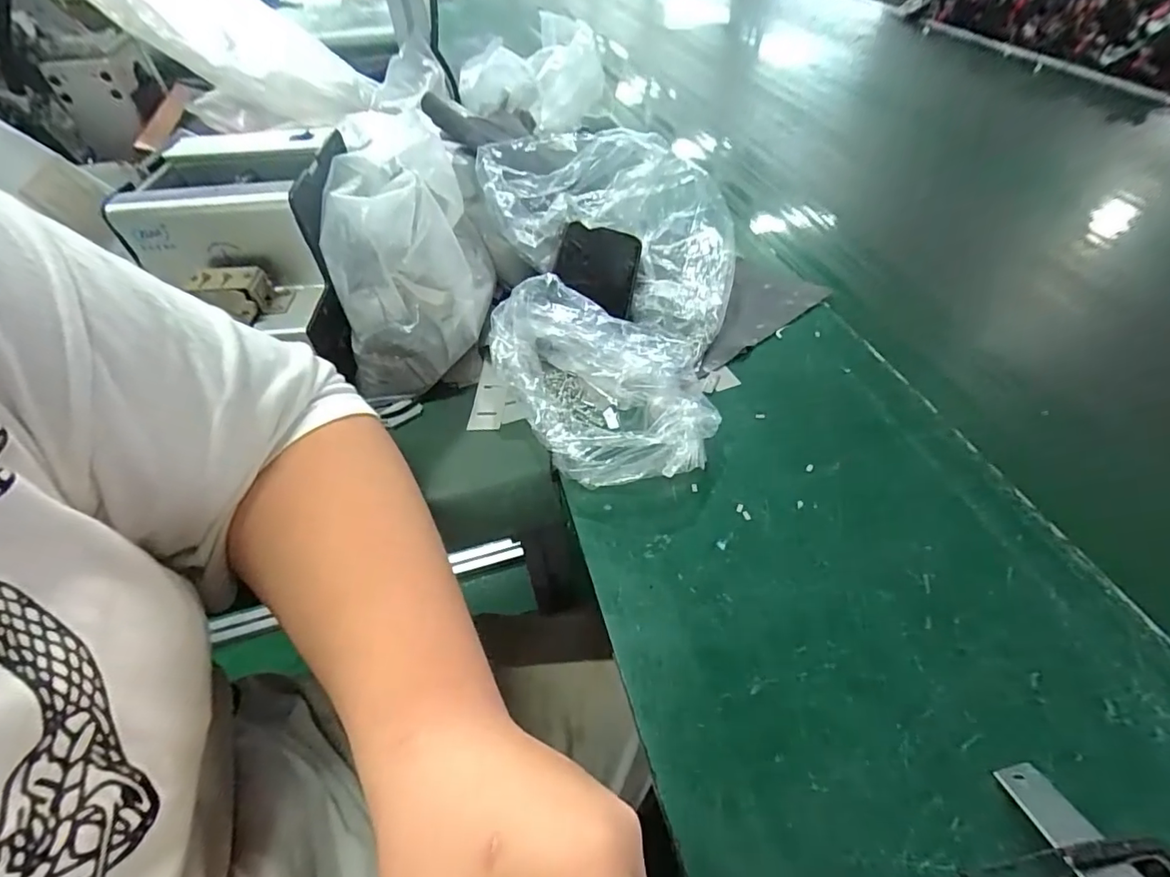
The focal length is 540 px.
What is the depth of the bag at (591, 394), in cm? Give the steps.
Edge pixels: (545, 274), (665, 477)
Physical size ~ 17.3 cm
Size in the image = sqrt((665 - 545)**2 + (477 - 274)**2) = 236 px
Depth = focal length * physical size / size in the image = 540 * 17.3 / 236 = 39.6 cm
